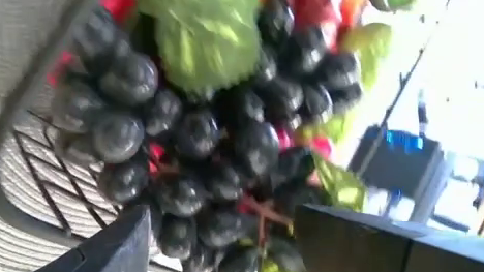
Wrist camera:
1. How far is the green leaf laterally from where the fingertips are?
left by 9 millimetres
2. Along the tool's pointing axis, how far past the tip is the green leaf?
36 millimetres
